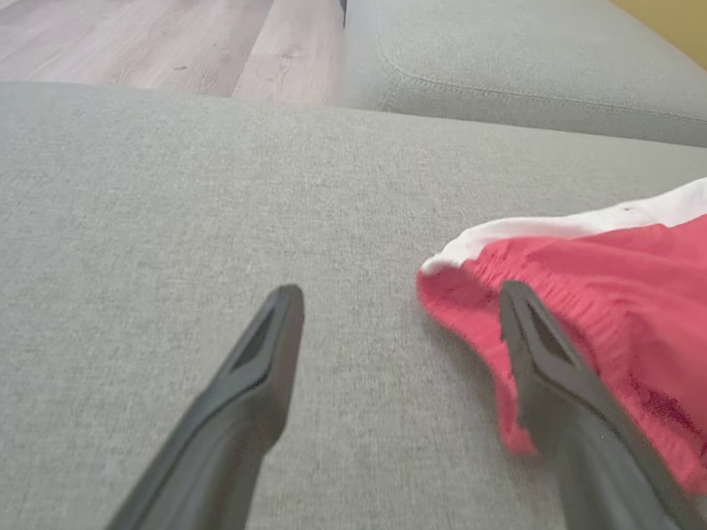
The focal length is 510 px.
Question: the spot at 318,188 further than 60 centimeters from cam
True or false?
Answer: false

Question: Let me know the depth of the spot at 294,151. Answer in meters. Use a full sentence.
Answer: The spot at 294,151 appears at a camera distance of 0.336 meters.

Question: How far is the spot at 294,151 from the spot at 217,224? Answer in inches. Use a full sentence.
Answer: As the crow flies, the spot at 294,151 to the spot at 217,224 is 3.6 inches.

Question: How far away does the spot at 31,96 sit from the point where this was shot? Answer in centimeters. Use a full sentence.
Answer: The estimated depth of the spot at 31,96 from the camera is 37.7 centimeters.

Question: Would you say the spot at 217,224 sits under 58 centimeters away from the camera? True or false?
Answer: true

